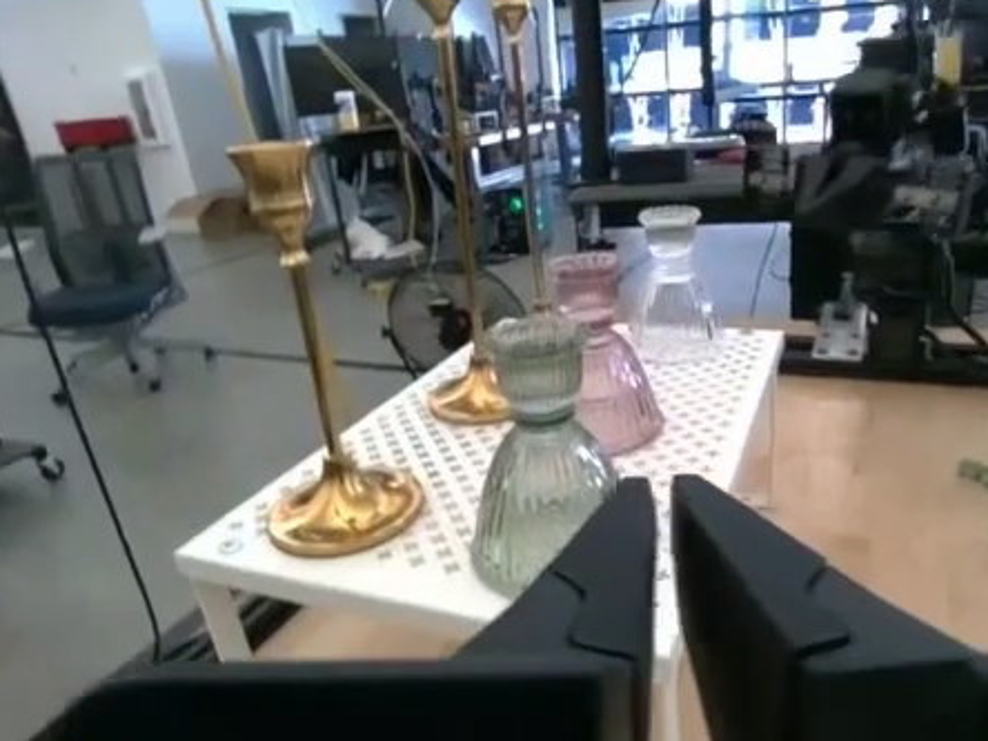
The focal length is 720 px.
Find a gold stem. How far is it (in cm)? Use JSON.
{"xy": [455, 154], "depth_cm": 37.7}
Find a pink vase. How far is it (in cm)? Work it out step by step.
Position in the image: (617, 410)
Endpoints: (574, 255), (629, 450)
Apparent span = √((629 − 574)² + (450 − 255)²) = 203 px
Real span ≈ 9.8 cm
Distance from the camera = focal length × real span ÷ apparent span = 720 × 9.8 ÷ 203 = 34.8 cm
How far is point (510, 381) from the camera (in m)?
0.255
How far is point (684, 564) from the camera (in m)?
0.095
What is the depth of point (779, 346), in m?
0.480
